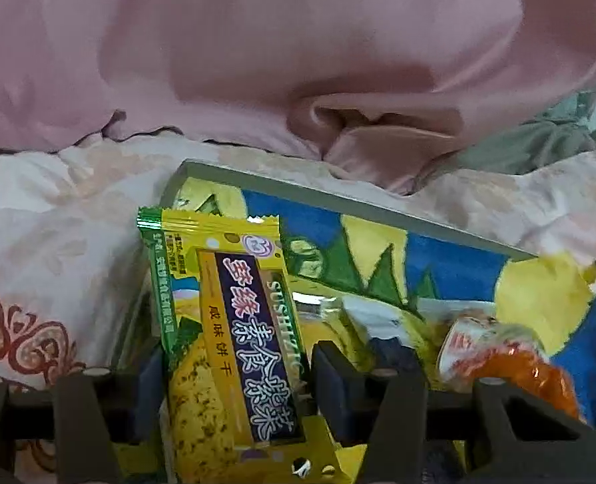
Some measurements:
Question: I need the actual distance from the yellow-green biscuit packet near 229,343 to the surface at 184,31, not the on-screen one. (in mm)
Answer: 407mm

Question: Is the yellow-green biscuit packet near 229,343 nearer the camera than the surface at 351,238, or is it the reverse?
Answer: the yellow-green biscuit packet near 229,343

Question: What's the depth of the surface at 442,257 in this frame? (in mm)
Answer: 383mm

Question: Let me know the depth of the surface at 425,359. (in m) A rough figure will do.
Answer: 0.30m

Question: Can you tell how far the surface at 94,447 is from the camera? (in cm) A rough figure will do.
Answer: 7cm

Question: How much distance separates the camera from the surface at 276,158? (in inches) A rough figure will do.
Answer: 21in

